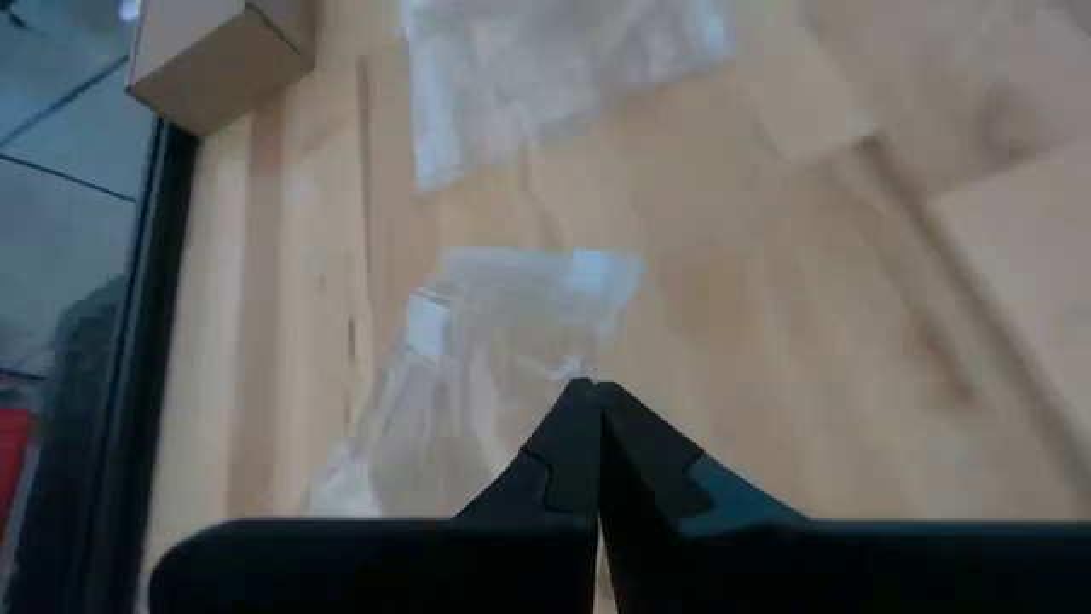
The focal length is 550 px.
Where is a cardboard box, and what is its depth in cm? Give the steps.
Pixel: (222, 50)
Endpoints: (130, 67), (311, 67)
Size in pixels = 311 − 130 = 181 px
Actual size ≈ 11.3 cm
Distance = focal length × actual size ÷ size in pixels = 550 × 11.3 ÷ 181 = 34.3 cm
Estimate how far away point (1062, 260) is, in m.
0.156
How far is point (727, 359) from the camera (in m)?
0.184
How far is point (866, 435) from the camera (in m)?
0.159
